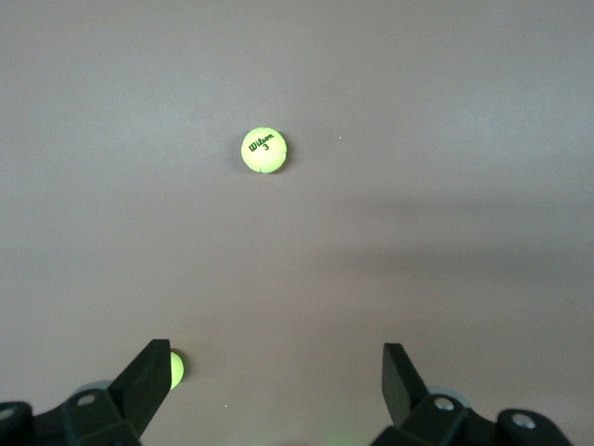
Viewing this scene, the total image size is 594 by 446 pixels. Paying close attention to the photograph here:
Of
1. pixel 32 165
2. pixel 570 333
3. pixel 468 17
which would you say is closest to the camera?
pixel 468 17

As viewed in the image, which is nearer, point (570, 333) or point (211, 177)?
point (211, 177)

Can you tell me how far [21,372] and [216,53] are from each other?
0.68 metres

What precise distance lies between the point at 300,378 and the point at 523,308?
1.381 feet

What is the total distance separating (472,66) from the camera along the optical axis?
56.2 centimetres

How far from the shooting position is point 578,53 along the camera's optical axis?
55.7 cm

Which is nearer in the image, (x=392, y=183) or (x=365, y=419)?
(x=392, y=183)

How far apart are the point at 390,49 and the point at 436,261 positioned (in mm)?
355

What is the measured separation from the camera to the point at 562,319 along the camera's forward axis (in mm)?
637

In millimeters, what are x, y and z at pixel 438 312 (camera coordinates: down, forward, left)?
(152, 637, -246)

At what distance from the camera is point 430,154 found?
23.14 inches

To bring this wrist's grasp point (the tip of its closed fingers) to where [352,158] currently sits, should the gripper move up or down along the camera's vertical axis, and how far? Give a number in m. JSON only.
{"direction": "up", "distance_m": 0.175}

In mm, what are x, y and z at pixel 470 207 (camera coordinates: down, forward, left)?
(-33, 603, -286)

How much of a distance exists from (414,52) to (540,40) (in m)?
0.20

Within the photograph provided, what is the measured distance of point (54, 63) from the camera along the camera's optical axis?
568mm

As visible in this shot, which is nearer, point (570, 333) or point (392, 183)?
point (392, 183)

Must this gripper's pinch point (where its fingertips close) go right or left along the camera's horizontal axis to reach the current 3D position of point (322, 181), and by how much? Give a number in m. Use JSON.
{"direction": "right", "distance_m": 0.048}

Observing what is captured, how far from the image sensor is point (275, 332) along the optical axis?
64.7 cm

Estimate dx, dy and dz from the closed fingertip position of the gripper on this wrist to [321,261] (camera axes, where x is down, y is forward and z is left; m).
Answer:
(-0.003, 0.458, -0.048)

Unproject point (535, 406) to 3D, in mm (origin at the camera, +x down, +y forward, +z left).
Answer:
(336, 668, -442)

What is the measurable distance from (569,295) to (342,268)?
40.4cm

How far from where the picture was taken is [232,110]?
578mm

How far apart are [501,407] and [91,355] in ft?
2.53

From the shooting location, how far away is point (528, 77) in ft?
1.85

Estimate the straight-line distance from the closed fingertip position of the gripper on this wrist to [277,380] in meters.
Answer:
0.55

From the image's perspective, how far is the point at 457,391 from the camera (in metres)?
0.66

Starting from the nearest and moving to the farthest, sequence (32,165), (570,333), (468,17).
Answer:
(468,17), (32,165), (570,333)
